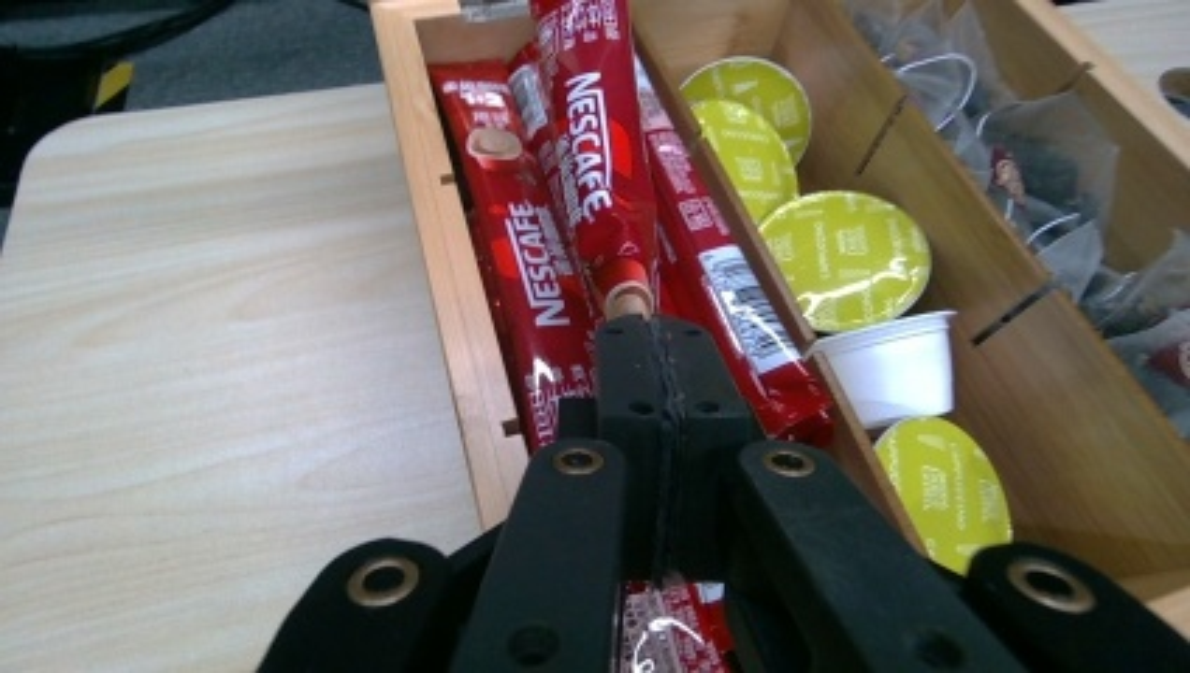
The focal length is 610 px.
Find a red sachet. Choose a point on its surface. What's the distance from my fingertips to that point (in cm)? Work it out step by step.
Where the fingertips would meet: pixel (650, 371), depth: about 11.2 cm
Red sachet: pixel (585, 29), depth: about 14.3 cm
Ahead = object depth - fingertip depth = 14.3 - 11.2 = 3.1 cm
Right of the fingertips: about -1.2 cm
Down from the fingertips: about -7.9 cm
Straight-line distance = sqrt(ahead^2 + right^2 + down^2) = sqrt(3.1^2 + (-1.2)^2 + (-7.9)^2) = 8.6 cm
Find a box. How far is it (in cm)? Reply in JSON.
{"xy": [1073, 430], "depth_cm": 15.3}
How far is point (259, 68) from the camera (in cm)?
117.3
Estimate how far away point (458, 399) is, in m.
0.127
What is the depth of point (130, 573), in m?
0.173
